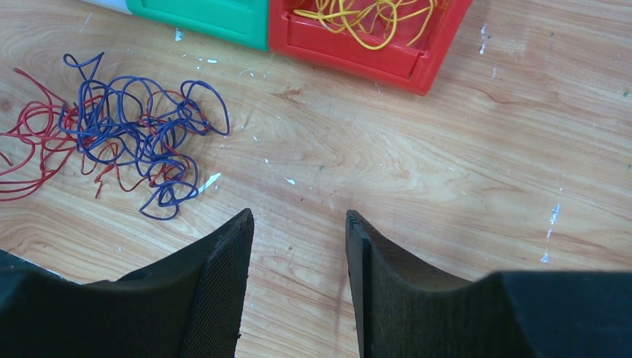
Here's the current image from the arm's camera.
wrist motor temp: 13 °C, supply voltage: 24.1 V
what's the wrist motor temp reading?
13 °C
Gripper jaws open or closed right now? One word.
Open
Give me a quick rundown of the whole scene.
The camera looks down at a wood-grain surface with a few pale marks on it, and two black gripper fingers come in from the bottom. A tangle of blue and red cords lies on the left. Along the top edge are a teal-and-white container and a red one with yellow cord in it.
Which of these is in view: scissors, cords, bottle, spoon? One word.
Cords
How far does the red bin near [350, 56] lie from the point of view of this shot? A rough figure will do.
about 9 inches
